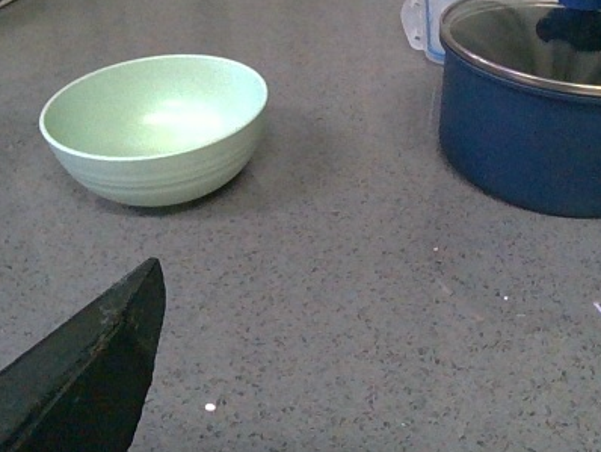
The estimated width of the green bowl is 5 in.
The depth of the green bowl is 17 in.
